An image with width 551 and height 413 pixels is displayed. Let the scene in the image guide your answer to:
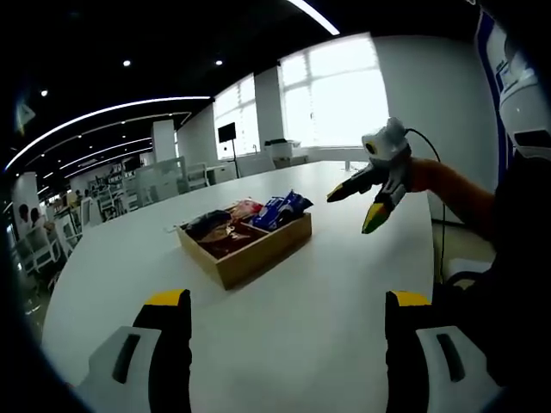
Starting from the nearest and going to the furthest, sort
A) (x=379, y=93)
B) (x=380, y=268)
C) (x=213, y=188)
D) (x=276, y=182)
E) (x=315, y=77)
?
1. (x=380, y=268)
2. (x=276, y=182)
3. (x=213, y=188)
4. (x=379, y=93)
5. (x=315, y=77)

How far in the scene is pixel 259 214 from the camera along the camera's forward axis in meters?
0.35

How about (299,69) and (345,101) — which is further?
(299,69)

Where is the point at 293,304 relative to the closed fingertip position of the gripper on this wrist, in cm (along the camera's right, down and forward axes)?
(1.2, 6.2, 6.8)

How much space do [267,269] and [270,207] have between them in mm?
130

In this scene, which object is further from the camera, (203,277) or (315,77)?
(315,77)

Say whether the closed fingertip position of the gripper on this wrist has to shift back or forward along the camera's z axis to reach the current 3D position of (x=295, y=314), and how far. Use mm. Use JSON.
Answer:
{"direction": "forward", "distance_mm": 53}

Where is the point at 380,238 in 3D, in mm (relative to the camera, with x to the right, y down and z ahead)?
(183, 56, 307)

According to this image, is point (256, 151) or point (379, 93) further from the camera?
point (256, 151)

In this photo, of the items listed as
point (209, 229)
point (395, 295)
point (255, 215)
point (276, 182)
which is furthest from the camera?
point (276, 182)

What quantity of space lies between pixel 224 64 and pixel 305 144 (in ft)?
7.89

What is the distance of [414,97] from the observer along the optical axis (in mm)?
1422

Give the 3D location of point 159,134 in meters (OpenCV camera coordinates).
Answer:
(-3.776, -2.250, 4.128)

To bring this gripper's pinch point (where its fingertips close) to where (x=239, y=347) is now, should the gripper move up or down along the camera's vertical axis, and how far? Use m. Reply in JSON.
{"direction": "down", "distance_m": 0.086}

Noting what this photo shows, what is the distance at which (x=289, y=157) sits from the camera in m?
2.43

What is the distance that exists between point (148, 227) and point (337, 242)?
0.58 meters

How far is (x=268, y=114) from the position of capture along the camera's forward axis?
9.687ft

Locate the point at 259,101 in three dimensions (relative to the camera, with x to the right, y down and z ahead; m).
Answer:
(-0.485, -2.043, 2.980)

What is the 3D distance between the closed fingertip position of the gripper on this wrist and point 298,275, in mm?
129

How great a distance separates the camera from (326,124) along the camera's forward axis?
240.4cm

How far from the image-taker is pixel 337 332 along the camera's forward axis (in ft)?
0.48

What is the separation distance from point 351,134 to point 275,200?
2302mm

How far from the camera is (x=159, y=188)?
1.08m

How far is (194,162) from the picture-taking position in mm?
5360

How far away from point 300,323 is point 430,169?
1.114 ft

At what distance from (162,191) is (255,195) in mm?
862

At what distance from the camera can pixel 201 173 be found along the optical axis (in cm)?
303.3
